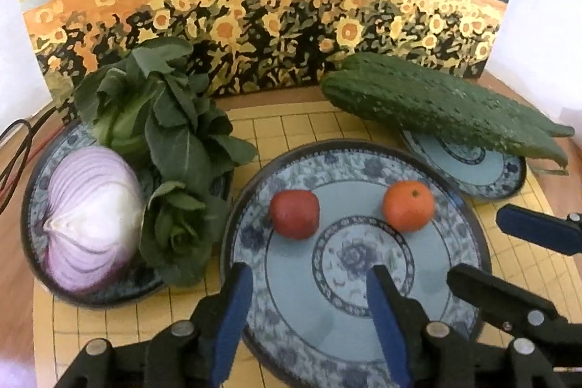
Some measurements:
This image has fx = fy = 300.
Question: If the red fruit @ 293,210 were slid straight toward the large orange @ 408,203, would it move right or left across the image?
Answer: Right

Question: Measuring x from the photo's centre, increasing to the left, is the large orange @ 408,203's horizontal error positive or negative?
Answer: Negative

